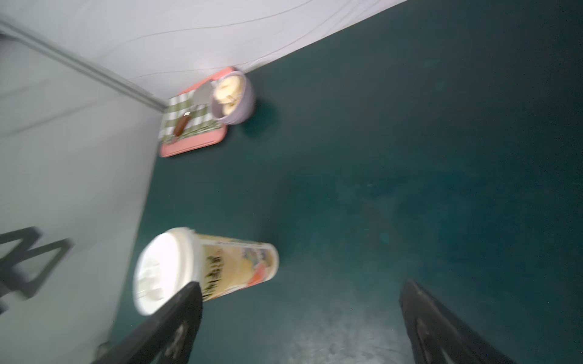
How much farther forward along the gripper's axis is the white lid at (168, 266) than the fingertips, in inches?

3.8 in.

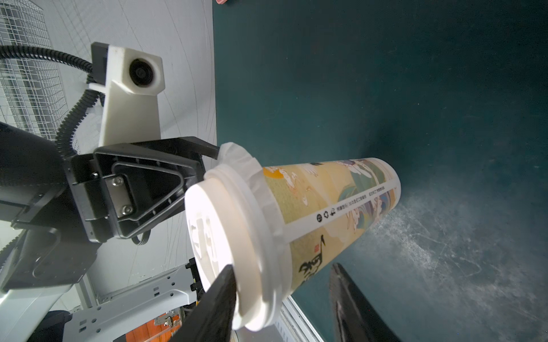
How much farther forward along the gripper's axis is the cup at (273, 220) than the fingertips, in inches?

0.4 in.

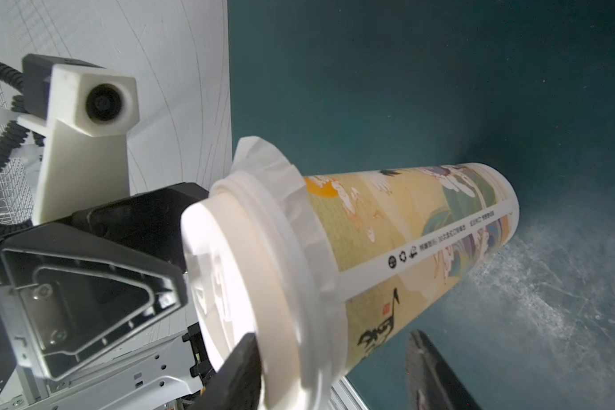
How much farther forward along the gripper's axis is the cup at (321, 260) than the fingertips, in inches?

0.4 in.

